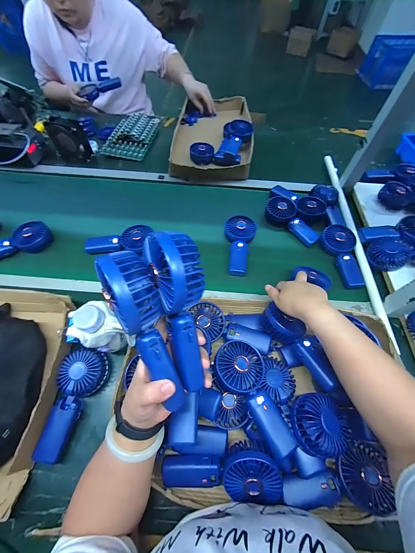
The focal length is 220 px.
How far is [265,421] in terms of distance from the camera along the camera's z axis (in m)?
0.35

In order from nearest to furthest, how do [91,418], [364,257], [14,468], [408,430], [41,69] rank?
[408,430], [14,468], [91,418], [364,257], [41,69]

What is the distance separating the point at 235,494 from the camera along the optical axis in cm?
33.7

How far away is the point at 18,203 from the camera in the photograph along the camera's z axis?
32.30 inches

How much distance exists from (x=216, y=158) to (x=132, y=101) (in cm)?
59.2

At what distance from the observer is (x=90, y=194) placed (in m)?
0.90

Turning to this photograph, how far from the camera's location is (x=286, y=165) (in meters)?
0.92

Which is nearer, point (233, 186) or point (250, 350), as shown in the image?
point (250, 350)

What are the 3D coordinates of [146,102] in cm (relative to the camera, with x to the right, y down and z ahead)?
(-29.8, -85.4, 110.0)

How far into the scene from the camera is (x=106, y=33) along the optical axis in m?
0.86

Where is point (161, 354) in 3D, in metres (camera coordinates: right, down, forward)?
(-0.050, 0.084, 0.242)

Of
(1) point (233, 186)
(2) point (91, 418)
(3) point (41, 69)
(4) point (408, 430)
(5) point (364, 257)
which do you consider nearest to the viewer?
(4) point (408, 430)

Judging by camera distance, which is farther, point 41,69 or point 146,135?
point 41,69

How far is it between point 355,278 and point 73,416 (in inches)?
26.58

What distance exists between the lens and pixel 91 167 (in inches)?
33.22

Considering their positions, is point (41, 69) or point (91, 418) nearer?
point (91, 418)

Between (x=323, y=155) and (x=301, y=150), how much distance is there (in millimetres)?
88

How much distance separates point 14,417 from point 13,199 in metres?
0.76

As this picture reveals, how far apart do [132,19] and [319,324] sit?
49.14 inches

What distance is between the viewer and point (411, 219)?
1.968 ft

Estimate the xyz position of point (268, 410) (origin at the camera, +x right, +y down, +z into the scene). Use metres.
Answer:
(0.098, 0.216, 0.362)

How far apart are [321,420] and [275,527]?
15.8 centimetres

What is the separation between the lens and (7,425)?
1.229 ft
